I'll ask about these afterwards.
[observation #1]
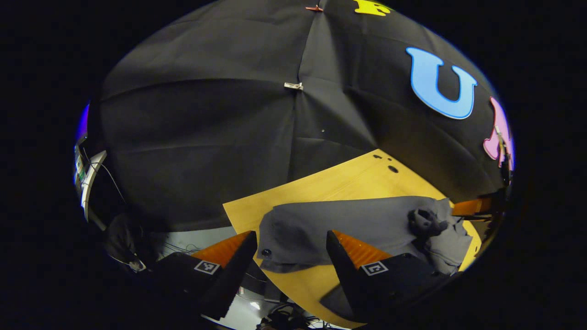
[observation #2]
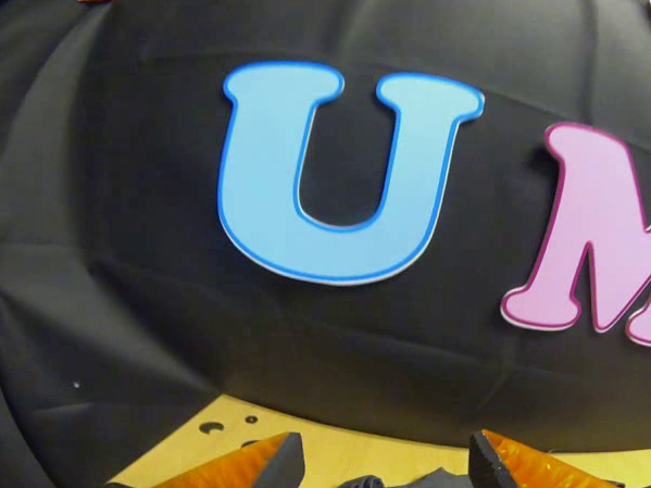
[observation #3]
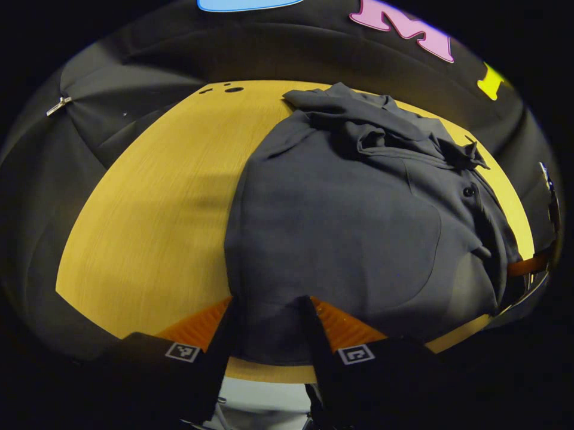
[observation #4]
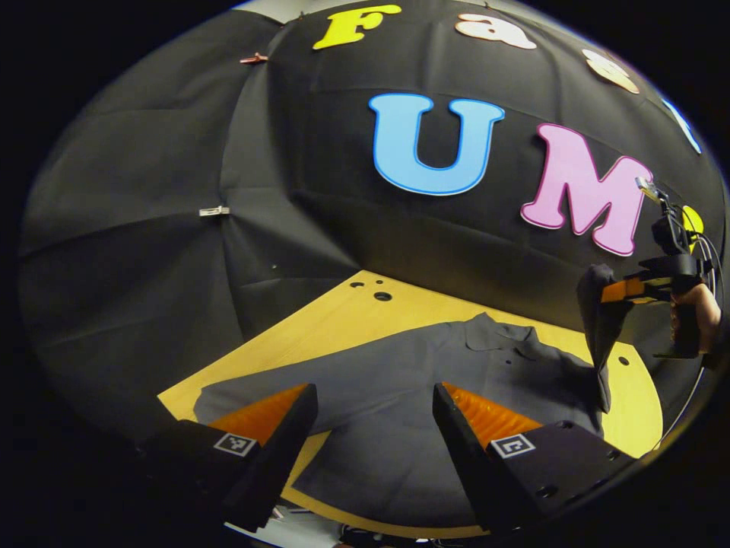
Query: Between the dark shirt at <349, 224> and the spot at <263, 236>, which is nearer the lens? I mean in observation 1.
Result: spot at <263, 236>
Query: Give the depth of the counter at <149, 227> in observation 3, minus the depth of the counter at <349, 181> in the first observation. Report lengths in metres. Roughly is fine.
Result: -0.28
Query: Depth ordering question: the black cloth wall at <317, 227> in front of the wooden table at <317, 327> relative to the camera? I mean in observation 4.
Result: No.
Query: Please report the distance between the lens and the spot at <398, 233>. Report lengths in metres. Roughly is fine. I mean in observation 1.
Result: 0.25
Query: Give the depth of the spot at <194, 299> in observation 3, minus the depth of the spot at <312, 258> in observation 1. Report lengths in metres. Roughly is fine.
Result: -0.07
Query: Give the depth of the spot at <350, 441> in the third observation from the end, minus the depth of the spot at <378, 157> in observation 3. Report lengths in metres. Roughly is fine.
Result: 0.29
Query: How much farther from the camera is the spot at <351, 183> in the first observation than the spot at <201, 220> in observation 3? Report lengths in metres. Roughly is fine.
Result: 0.27
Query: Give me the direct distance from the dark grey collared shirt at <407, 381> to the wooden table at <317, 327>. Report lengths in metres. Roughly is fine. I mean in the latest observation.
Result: 0.26
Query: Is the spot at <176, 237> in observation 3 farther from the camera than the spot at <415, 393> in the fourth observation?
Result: No.
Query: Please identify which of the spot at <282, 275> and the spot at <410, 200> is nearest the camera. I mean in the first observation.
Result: spot at <282, 275>
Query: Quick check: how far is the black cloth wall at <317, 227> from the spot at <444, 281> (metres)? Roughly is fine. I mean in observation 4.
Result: 0.46
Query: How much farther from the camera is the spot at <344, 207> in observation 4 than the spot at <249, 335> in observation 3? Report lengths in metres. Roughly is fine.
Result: 0.61
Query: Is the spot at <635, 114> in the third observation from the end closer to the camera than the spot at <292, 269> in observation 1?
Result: No.
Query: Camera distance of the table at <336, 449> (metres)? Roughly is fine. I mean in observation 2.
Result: 0.49
